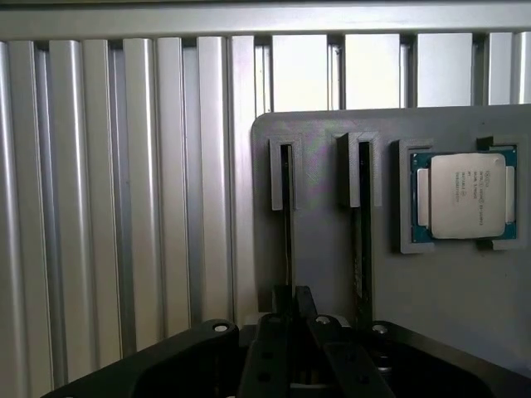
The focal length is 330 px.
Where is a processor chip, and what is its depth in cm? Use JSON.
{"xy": [467, 182], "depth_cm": 15.9}
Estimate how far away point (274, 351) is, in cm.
8.7
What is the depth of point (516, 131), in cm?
17.1
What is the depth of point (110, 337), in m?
0.181
